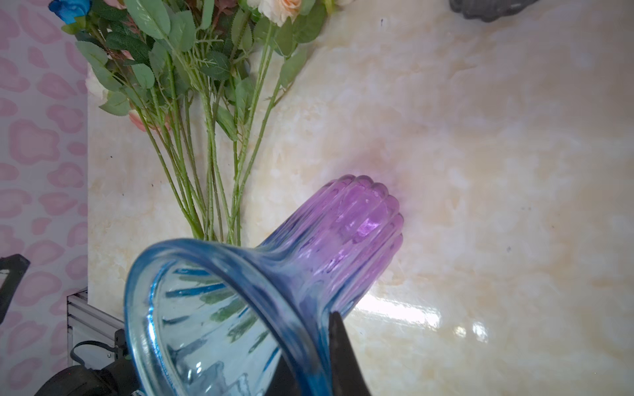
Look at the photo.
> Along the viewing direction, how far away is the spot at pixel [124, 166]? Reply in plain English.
From where the picture was taken, the spot at pixel [124, 166] is about 18.1 inches away.
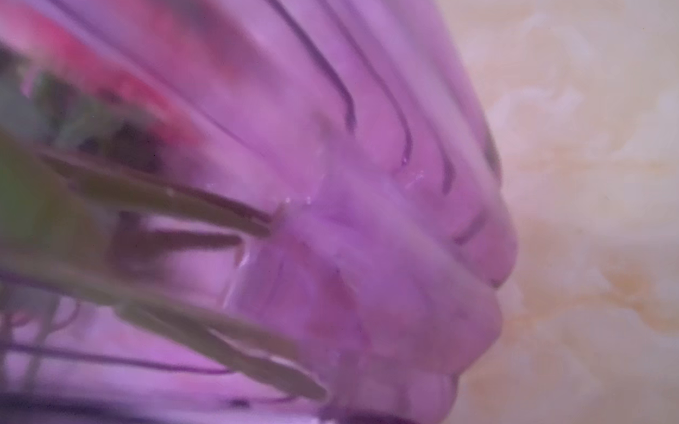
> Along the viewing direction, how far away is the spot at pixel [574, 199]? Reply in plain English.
From where the picture was taken, the spot at pixel [574, 199] is about 4.2 inches away.
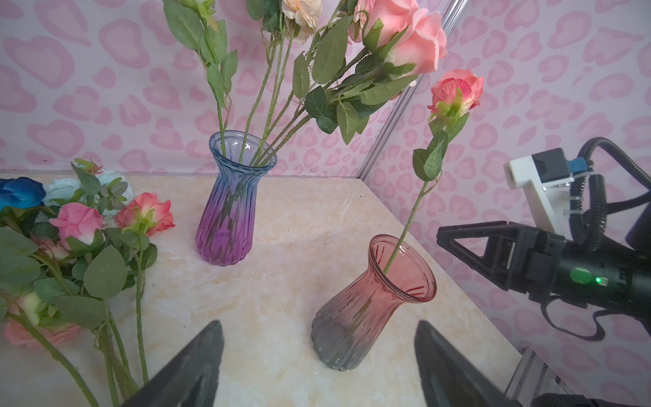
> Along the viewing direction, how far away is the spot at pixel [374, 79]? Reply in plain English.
From where the picture was taken, the spot at pixel [374, 79] is about 9.9 inches away.
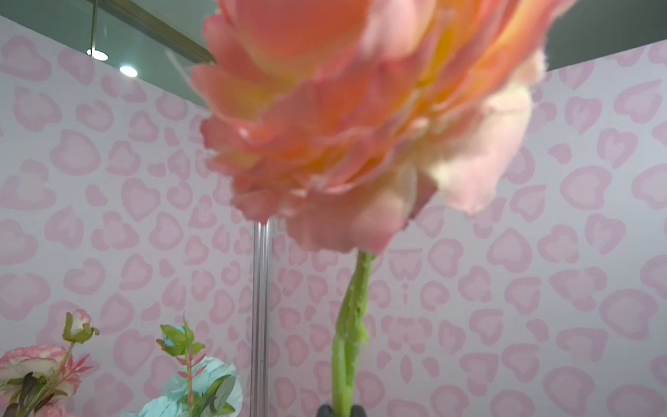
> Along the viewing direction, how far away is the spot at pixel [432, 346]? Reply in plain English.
From where the picture was taken, the spot at pixel [432, 346] is about 25.6 inches away.
